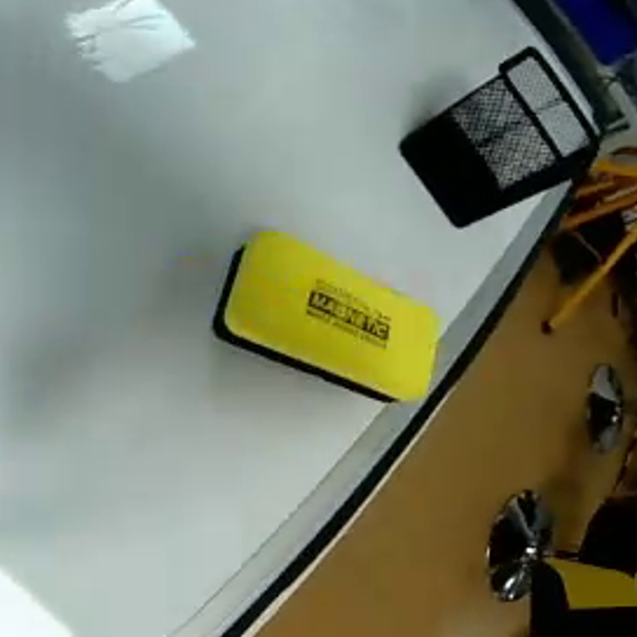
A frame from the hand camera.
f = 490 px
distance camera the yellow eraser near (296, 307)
approx. 8.5 inches
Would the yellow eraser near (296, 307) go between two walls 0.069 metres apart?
yes
